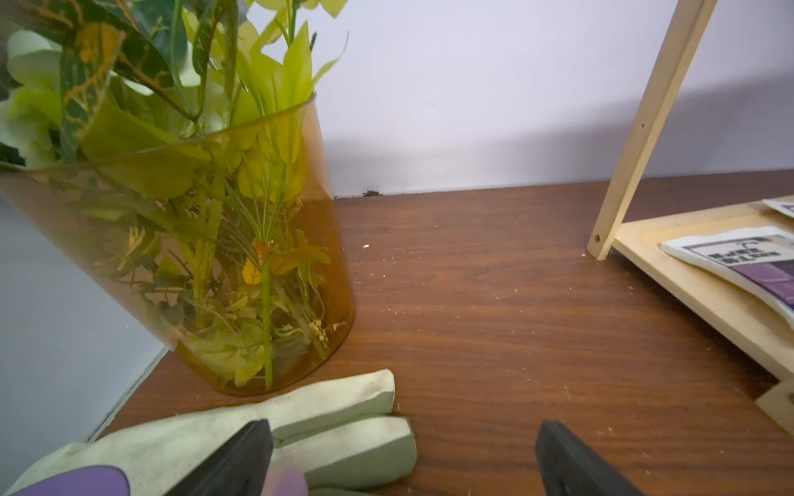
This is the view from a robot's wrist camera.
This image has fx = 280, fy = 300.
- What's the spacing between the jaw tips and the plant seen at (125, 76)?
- I estimate 16.5 cm.
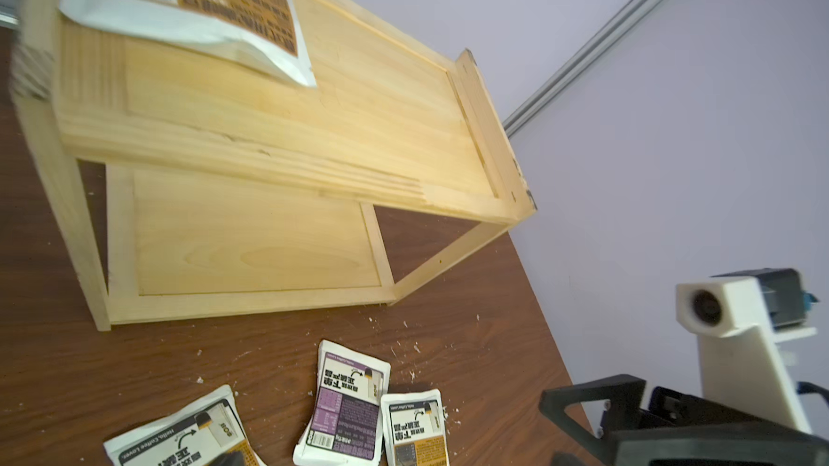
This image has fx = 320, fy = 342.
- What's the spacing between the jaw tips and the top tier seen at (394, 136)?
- I estimate 19.1 cm.
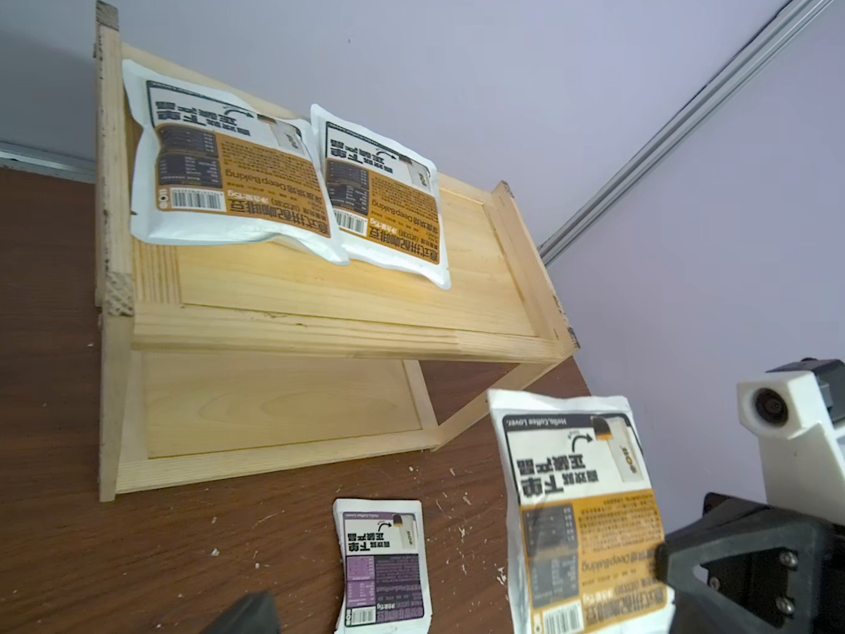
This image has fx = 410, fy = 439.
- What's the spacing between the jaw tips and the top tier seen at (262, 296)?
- I estimate 17.6 cm.
